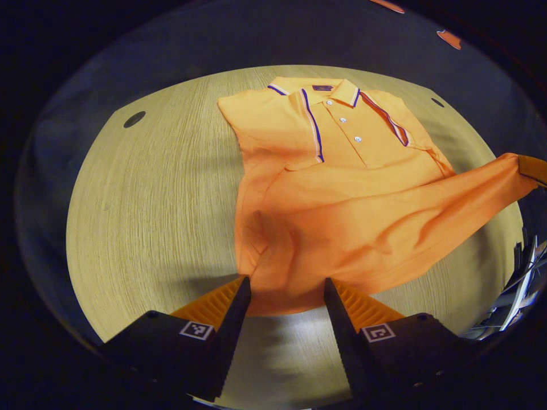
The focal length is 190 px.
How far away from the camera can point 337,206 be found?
17.7 cm

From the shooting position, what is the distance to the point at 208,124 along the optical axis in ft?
0.815

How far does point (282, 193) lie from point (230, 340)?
15.4cm

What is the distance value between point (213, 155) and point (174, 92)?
32.9 centimetres

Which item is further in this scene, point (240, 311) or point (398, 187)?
point (398, 187)

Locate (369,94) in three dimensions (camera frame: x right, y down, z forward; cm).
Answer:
(19.3, -26.8, 27.5)

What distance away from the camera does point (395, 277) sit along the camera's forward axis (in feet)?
0.466

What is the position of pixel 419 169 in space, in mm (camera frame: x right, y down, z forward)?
(211, -61, 199)

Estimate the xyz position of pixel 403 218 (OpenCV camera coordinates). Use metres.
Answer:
(0.146, 0.017, 0.168)

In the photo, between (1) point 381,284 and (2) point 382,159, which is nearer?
(1) point 381,284

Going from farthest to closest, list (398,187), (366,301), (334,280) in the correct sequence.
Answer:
(398,187) > (334,280) > (366,301)

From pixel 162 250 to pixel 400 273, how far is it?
0.839ft

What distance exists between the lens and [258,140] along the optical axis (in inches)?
8.57

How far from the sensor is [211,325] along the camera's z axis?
67 millimetres

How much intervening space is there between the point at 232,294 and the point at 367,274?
123 mm

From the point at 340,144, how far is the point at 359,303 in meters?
0.210

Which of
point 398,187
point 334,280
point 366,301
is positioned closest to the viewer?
point 366,301

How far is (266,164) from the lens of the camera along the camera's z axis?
19.6cm

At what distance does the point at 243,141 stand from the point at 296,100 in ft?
0.412

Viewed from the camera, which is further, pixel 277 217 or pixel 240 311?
pixel 277 217

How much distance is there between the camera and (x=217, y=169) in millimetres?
207

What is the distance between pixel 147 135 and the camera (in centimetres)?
25.6

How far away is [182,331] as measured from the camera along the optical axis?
0.058 metres
